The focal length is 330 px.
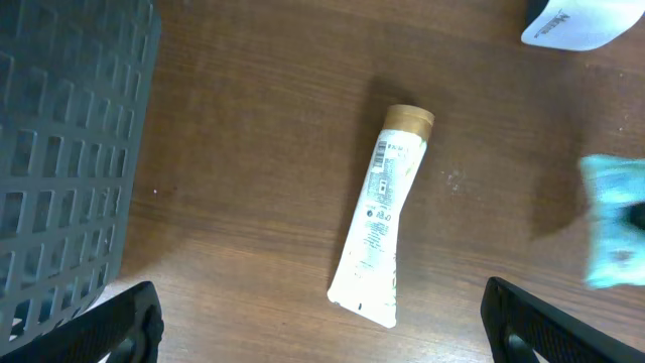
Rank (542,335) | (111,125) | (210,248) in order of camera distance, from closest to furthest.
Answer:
(542,335) → (111,125) → (210,248)

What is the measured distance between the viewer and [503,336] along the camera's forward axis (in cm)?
8.0

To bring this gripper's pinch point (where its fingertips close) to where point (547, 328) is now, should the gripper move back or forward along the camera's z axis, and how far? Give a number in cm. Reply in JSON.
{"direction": "back", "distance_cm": 2.9}

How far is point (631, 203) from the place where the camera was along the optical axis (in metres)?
0.28

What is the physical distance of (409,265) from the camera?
0.36 meters

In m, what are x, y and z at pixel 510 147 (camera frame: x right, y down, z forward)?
(0.208, -0.039, 0.361)

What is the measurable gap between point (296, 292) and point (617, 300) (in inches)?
14.06

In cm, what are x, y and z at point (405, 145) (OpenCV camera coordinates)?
(7.8, -3.5, 31.0)

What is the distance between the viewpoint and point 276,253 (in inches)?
13.94

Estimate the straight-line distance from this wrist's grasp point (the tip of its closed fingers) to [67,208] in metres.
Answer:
0.23

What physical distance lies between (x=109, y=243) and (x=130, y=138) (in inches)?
4.08

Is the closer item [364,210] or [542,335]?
[542,335]

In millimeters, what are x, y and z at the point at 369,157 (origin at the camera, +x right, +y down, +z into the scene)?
(50, -27, 358)

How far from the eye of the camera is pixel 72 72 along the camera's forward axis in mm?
214

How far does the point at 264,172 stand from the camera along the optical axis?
35.5cm

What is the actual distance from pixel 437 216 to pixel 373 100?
0.14 meters

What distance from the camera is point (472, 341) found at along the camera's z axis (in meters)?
0.36

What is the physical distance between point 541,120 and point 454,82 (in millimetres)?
108

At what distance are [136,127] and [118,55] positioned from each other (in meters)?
0.08

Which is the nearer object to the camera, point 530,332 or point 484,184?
point 530,332

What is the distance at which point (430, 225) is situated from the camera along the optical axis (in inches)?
14.11

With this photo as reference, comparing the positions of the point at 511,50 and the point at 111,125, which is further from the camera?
the point at 511,50

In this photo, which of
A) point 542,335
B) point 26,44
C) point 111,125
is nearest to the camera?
point 542,335

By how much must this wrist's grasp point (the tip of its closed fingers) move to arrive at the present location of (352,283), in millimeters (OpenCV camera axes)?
(30, 69, 235)

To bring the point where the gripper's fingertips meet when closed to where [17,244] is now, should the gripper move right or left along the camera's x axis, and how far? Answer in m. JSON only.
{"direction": "left", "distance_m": 0.180}

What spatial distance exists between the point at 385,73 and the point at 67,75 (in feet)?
0.93

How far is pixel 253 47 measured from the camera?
35.7cm
